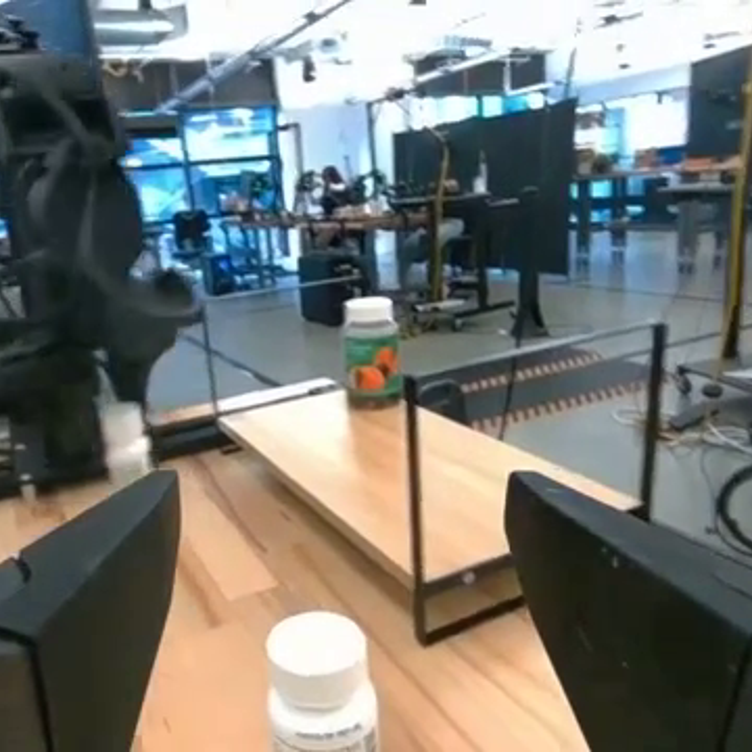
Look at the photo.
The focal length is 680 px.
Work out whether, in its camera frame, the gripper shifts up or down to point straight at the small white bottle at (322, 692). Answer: down
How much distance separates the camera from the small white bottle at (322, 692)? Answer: 0.281 m
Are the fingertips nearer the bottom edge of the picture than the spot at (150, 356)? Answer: yes
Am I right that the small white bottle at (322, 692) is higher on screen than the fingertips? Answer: no
